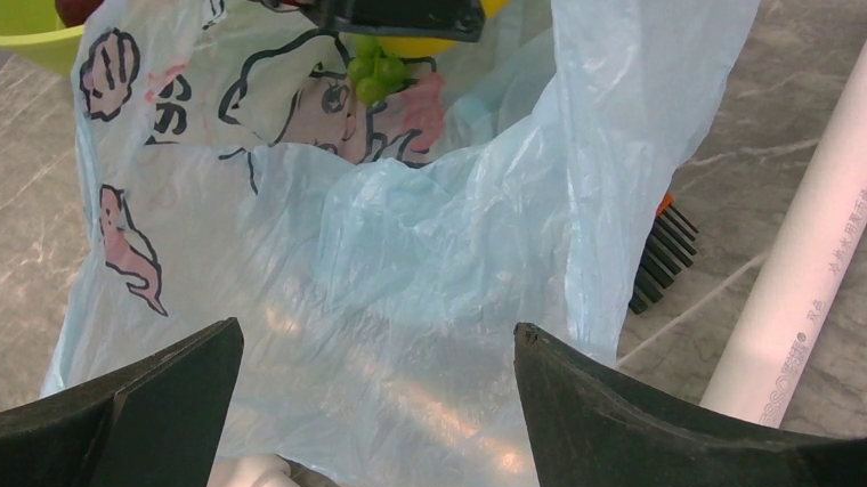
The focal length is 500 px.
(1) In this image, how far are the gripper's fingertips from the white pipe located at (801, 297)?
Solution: 0.164 m.
